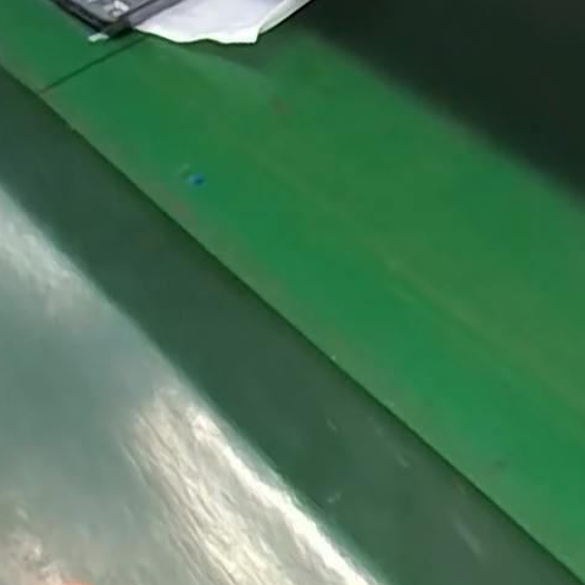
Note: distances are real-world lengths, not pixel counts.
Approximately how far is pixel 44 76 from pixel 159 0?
2.92 inches

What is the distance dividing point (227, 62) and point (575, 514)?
0.25m

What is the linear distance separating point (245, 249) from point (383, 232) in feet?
0.18

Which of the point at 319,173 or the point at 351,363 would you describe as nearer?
the point at 351,363

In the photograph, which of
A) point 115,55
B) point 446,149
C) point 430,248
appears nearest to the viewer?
point 430,248

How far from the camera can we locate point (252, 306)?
27.2cm

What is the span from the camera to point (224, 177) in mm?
330

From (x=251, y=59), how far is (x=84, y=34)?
0.278ft

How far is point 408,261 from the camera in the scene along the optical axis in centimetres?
30.5

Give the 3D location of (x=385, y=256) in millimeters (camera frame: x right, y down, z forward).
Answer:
(37, -15, 305)

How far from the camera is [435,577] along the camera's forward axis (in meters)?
0.22

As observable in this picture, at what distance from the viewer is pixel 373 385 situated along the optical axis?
271 millimetres

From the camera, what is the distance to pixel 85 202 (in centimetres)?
30.3

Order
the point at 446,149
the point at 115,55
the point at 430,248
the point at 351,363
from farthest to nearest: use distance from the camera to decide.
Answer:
the point at 115,55, the point at 446,149, the point at 430,248, the point at 351,363

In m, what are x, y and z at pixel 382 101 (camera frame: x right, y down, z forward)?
(0.043, -0.091, 0.366)

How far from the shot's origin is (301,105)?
36.0 centimetres

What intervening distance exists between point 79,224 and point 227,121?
9.1cm

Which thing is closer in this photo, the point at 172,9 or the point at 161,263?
the point at 161,263

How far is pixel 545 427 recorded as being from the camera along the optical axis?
26.3cm

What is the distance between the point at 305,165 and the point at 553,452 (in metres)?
0.15

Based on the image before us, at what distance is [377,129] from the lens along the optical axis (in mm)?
349

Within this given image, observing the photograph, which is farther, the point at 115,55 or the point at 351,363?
the point at 115,55

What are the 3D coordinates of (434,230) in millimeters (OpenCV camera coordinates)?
(58, -26, 316)
